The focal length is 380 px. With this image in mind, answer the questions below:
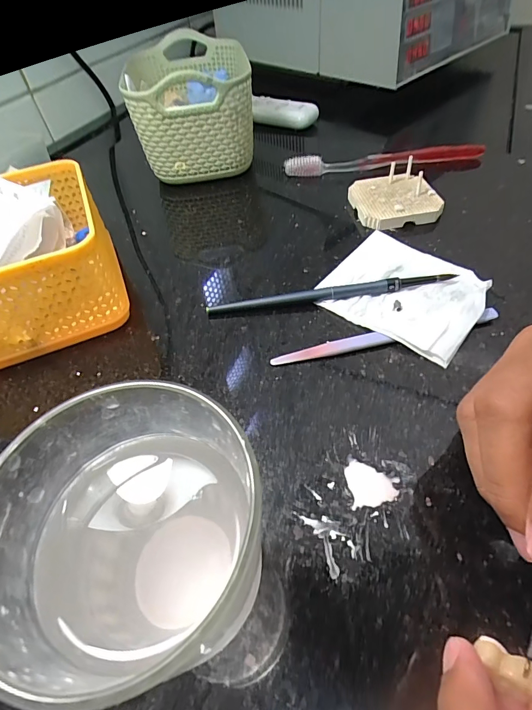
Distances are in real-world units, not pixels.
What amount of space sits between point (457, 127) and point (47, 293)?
2.410 feet

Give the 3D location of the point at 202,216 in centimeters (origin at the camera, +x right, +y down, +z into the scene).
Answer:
(-6.6, -14.5, 39.8)

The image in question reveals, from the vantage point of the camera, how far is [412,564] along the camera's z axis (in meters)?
0.15

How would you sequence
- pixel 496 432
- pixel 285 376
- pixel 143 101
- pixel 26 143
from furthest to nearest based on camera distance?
pixel 26 143, pixel 143 101, pixel 285 376, pixel 496 432

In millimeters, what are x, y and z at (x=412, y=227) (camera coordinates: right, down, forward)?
(118, -102, 305)

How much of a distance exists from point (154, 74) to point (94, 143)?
0.17 metres

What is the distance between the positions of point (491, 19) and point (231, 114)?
0.52 metres

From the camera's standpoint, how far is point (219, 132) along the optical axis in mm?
340

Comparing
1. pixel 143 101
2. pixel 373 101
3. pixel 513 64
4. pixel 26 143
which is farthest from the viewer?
pixel 513 64

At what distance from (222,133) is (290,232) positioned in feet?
0.38

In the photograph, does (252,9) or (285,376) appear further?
(252,9)

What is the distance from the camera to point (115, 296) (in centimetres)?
24.4

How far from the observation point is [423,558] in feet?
0.51

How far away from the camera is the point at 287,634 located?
14.3 cm

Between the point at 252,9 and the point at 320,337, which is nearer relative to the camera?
the point at 320,337

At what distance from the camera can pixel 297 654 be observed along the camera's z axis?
139 millimetres

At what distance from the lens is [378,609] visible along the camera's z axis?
146mm

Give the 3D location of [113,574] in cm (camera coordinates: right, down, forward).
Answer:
(-5.1, 7.4, 12.8)

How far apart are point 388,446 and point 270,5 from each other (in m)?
0.62

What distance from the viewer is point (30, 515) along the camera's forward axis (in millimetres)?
102

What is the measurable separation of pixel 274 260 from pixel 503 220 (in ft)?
0.61

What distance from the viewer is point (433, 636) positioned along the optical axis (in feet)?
0.46
